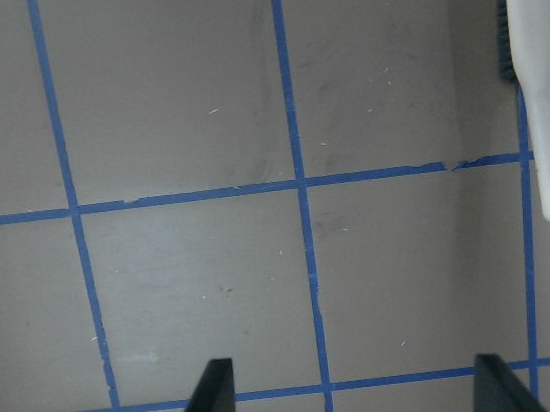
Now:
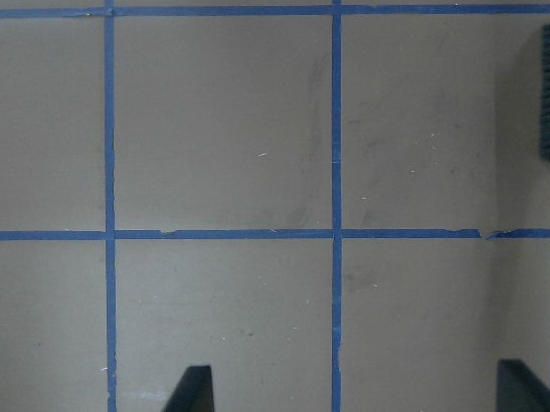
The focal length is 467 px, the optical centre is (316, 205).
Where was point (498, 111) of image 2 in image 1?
[453, 34]
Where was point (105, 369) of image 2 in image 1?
[95, 338]
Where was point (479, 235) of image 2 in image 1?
[444, 167]
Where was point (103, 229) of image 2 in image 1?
[66, 206]
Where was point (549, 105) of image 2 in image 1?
[504, 23]
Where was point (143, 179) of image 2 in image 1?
[97, 151]
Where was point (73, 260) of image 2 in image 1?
[44, 240]
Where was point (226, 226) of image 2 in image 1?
[189, 189]
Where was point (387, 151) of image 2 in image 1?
[342, 92]
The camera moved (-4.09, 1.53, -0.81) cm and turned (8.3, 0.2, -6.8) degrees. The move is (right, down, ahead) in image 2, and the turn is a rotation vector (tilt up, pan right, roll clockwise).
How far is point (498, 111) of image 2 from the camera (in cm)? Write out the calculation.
In image 1: (453, 34)
Lens distortion: small
Without the rotation = (453, 34) rotated by (-8.3, -0.2, 6.8) degrees = (461, 124)
Shift in x = 461 - 498 = -37 px
Pixels from centre = 461 - 316 = 145 px
Depth = (focal length × move right - pixels from centre × move ahead) / shift = (467 × (-4.09) - 145 × (-0.81)) / (-37) = (-1910.03 - (-117.45)) / (-37) = -1792.58 / (-37) = 48.4 cm
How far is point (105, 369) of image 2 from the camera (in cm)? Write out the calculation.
In image 1: (95, 338)
Lens distortion: small
Without the rotation = (95, 338) rotated by (-8.3, -0.2, 6.8) degrees = (63, 386)
Shift in x = 63 - 105 = -42 px
Pixels from centre = 63 - 316 = -253 px
Depth = (focal length × move right - pixels from centre × move ahead) / shift = (467 × (-4.09) - (-253) × (-0.81)) / (-42) = (-1910.03 - 204.93) / (-42) = -2114.96 / (-42) = 50.4 cm
